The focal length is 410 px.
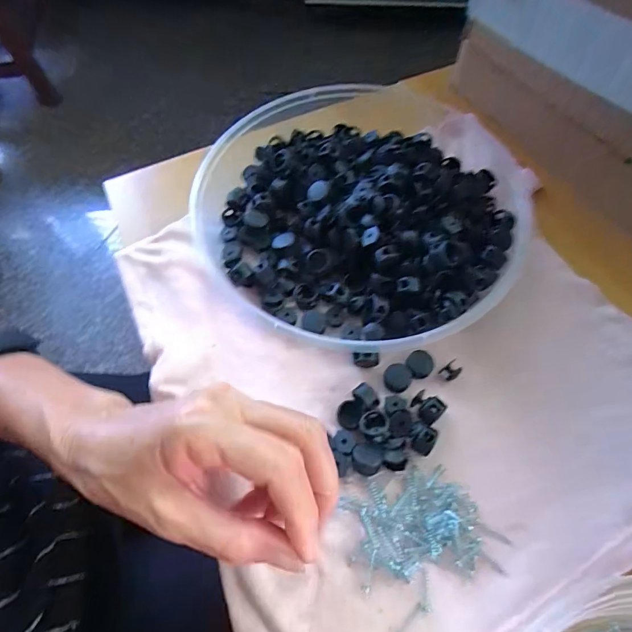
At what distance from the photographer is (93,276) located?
940 millimetres

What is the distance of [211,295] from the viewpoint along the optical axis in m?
0.295

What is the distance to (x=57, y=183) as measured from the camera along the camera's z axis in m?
1.010

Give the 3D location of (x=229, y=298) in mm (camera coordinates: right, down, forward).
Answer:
(-62, -13, 294)

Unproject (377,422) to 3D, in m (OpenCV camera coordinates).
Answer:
(0.037, 0.064, 0.248)

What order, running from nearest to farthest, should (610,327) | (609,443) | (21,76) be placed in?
(609,443)
(610,327)
(21,76)

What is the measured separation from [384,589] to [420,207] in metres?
0.229

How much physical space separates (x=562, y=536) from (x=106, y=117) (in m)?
1.361

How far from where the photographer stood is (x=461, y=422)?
0.254 m

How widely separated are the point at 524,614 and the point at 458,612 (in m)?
0.032

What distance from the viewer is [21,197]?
1007mm

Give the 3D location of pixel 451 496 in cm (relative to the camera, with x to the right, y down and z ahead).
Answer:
(7.5, 10.0, 22.9)

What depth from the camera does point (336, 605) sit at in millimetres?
212

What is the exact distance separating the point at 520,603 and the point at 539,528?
39 millimetres

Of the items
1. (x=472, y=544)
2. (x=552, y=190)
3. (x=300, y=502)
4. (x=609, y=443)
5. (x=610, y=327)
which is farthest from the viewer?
(x=552, y=190)

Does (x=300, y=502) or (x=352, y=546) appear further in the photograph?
(x=352, y=546)

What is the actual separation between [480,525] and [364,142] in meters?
0.285

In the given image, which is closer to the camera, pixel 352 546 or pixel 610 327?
pixel 352 546

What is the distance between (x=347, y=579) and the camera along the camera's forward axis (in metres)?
0.216

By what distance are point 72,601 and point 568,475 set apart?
1.135ft

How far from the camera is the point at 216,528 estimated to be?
173mm

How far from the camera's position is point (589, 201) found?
0.312 metres

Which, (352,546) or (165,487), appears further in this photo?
(352,546)
